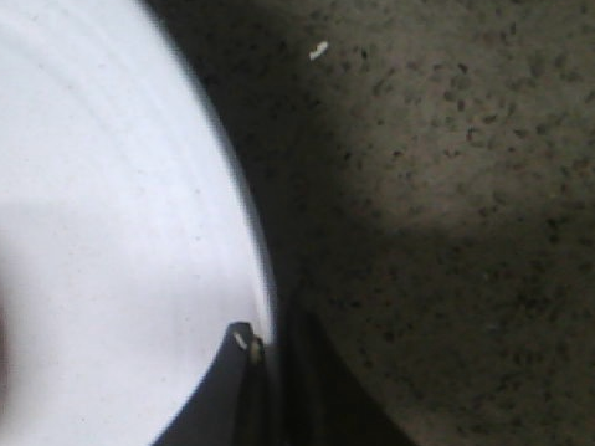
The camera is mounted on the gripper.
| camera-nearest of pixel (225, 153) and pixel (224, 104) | Pixel (225, 153) |
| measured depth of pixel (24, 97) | 14.2 cm |
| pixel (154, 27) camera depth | 12.4 cm |
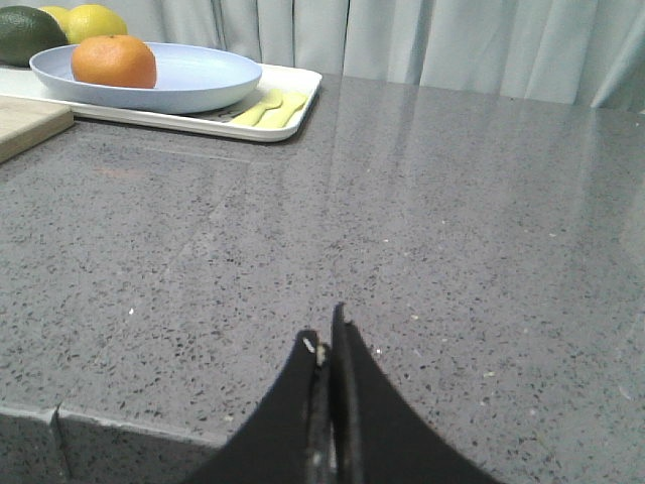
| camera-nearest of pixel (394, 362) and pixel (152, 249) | Pixel (394, 362) |
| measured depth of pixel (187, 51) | 61.4 cm |
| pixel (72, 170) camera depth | 35.6 cm |
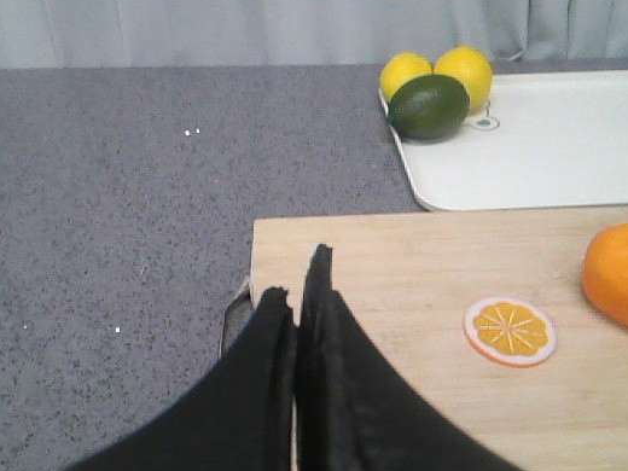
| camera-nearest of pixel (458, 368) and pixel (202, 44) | Pixel (458, 368) |
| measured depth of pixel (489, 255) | 45.9 cm |
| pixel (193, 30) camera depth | 72.6 cm |
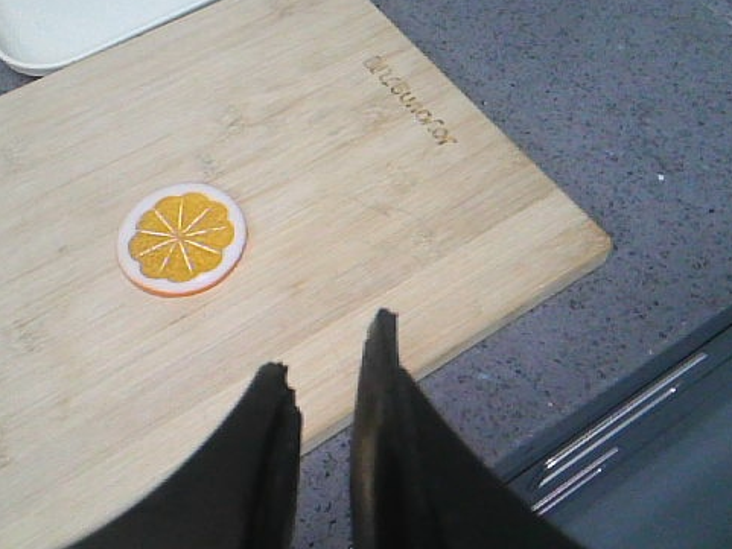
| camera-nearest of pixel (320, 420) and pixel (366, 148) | Pixel (320, 420) |
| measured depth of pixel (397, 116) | 37.3 cm |
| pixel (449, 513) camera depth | 7.7 cm |
